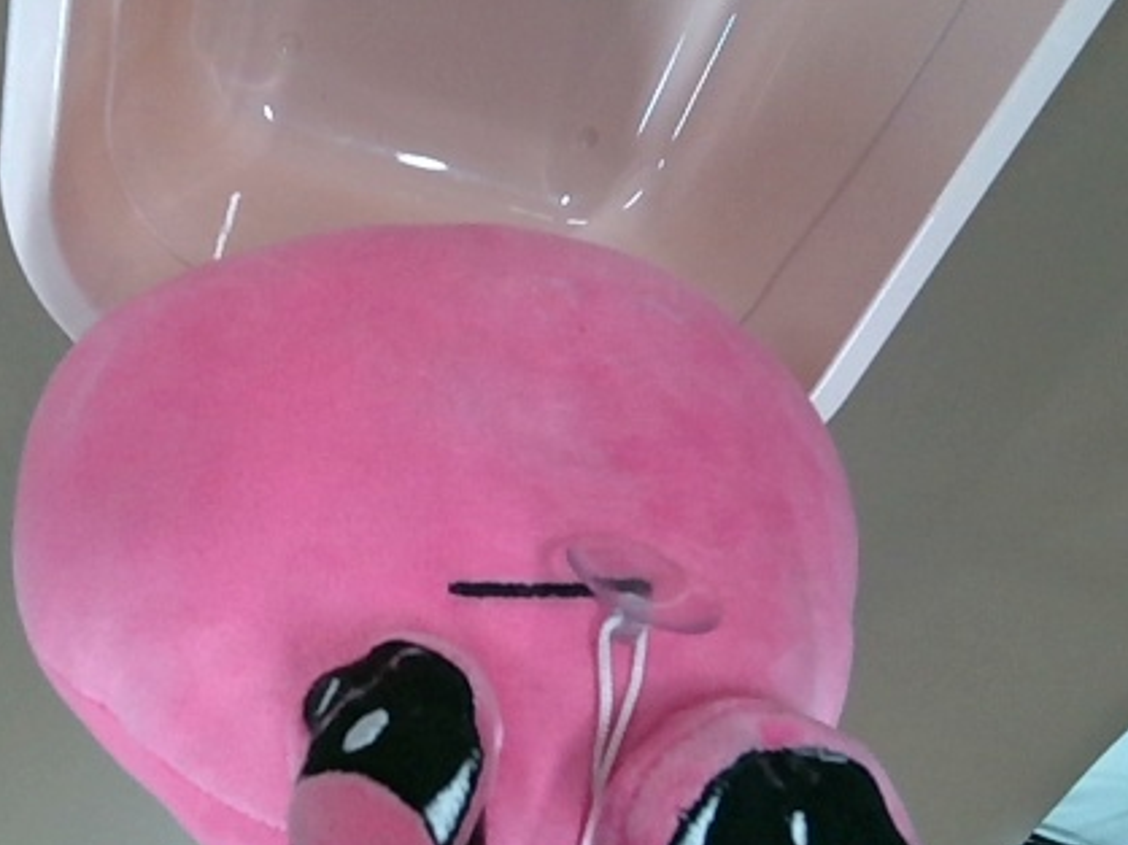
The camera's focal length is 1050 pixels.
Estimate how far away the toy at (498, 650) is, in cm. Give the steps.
Real span: about 14.8 cm
Opposite edges: (56, 690), (849, 620)
Span in pixels = sqrt((849 - 56)^2 + (690 - 620)^2) = 796 px
Distance = focal length * real span / span in pixels = 1050 * 14.8 / 796 = 19.5 cm
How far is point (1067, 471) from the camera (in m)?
0.520
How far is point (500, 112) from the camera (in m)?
0.385
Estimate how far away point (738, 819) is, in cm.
15.3
